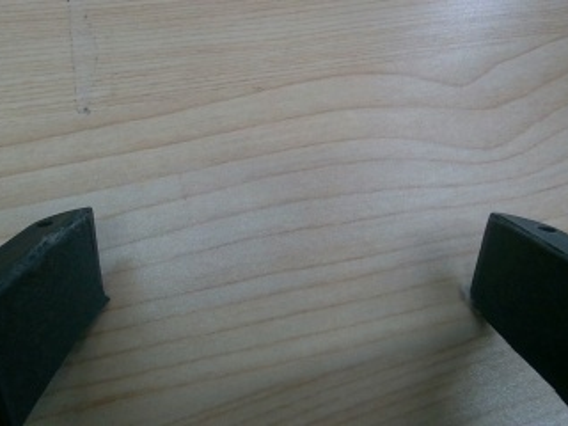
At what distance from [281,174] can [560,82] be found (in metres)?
0.102

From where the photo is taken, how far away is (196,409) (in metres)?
0.086

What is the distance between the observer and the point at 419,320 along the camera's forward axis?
100 millimetres

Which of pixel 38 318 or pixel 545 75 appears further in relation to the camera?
pixel 545 75

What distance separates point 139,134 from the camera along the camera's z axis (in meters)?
0.115

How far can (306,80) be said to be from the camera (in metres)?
0.129

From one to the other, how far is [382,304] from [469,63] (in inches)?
3.66

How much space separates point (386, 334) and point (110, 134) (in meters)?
0.097

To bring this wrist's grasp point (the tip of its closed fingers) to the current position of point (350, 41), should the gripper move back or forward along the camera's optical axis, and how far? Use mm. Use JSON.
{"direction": "forward", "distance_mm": 25}

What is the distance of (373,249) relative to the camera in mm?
107

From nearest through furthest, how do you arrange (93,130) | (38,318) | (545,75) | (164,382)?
(38,318)
(164,382)
(93,130)
(545,75)

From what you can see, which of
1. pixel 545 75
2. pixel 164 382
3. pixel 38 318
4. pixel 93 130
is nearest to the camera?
pixel 38 318

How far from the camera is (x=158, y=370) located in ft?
0.290

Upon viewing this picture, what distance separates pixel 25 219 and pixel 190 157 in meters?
0.049

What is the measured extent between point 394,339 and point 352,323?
0.036 feet

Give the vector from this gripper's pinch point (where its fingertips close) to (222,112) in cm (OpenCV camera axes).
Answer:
(-2.0, -3.8, 0.8)

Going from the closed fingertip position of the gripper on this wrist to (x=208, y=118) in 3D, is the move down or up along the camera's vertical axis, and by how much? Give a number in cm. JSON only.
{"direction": "up", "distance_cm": 3.6}

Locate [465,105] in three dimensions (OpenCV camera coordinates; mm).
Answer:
(59, -35, 130)

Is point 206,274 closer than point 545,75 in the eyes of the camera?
Yes

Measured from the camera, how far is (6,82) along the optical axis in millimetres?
118

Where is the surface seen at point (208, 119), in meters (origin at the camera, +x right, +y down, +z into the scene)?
(-0.024, -0.029, 0.119)

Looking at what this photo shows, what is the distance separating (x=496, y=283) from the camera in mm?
85

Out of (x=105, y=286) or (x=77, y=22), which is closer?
(x=105, y=286)

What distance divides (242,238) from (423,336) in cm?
5.2

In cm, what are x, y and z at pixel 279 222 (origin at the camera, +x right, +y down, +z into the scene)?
(-0.1, 0.3, 10.7)

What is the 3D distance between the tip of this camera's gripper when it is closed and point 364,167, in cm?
3.1

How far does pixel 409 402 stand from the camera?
92mm
